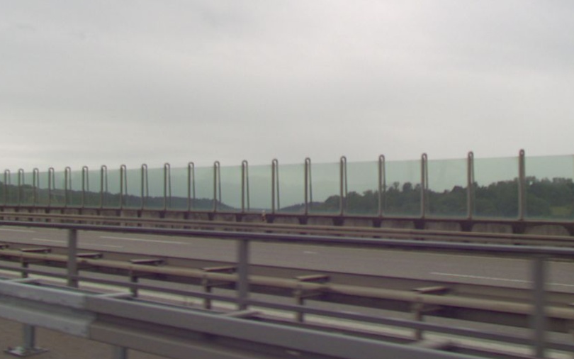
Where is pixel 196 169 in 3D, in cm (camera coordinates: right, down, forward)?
(-468, -52, 3657)

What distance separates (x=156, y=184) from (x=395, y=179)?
15.2 metres

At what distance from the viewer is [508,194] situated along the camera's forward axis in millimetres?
25822

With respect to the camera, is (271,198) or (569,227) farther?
(271,198)

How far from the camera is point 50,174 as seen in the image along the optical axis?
1831 inches

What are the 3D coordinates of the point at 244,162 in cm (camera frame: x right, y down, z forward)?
(-208, -79, 3477)

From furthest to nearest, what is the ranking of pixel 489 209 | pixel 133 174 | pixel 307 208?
pixel 133 174
pixel 307 208
pixel 489 209

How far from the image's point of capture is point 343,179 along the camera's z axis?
30788mm

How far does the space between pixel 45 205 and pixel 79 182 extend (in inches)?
178

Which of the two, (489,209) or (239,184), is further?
(239,184)

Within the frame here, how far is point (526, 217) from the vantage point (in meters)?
25.1

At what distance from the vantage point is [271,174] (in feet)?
109

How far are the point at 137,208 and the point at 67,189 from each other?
25.8ft

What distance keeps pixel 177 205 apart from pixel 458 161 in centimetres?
1655

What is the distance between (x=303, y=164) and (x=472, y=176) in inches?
319

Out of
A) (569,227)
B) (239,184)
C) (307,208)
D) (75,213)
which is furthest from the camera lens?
(75,213)

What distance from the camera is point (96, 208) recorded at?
42.6 m

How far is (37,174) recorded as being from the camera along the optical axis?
4755 cm

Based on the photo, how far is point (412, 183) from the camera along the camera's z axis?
28445mm

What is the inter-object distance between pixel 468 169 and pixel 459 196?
105 centimetres

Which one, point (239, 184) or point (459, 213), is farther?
point (239, 184)

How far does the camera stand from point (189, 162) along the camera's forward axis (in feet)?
123

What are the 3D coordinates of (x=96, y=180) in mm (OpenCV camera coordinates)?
(-11591, 66, 42894)
